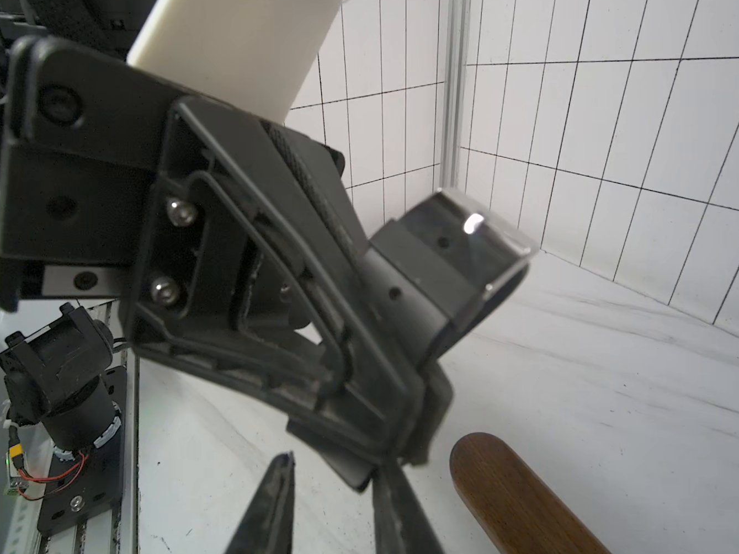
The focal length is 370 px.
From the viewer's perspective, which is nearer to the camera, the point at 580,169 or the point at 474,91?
the point at 580,169

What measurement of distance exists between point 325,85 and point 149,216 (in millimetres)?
626

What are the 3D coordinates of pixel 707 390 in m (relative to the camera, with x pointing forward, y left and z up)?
(0.422, -0.339, -0.107)

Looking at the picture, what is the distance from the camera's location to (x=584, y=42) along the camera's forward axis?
1.803ft

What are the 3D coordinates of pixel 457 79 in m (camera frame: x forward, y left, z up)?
(0.742, -0.170, 0.366)

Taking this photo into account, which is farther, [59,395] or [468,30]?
[468,30]

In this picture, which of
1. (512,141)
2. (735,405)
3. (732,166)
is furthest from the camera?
(512,141)

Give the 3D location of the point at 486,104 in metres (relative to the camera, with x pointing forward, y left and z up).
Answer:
(0.715, -0.215, 0.305)

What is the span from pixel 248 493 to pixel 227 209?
1.013ft

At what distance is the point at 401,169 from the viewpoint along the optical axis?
0.811 metres

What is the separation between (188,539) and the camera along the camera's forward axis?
0.299m

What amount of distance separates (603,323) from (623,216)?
0.172m

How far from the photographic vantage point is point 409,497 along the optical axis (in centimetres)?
7.9

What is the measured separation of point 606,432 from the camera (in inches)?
15.32

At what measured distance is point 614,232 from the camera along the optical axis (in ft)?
1.933

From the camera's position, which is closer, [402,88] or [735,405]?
[735,405]

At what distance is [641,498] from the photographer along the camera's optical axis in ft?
1.122

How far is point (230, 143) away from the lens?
8.9cm

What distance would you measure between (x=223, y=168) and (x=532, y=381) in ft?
1.403

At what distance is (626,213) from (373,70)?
463mm

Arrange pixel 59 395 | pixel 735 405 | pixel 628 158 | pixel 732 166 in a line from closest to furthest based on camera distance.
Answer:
pixel 59 395 < pixel 735 405 < pixel 732 166 < pixel 628 158

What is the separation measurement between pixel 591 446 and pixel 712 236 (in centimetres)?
30.7

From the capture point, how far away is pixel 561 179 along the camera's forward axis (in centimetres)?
63.5
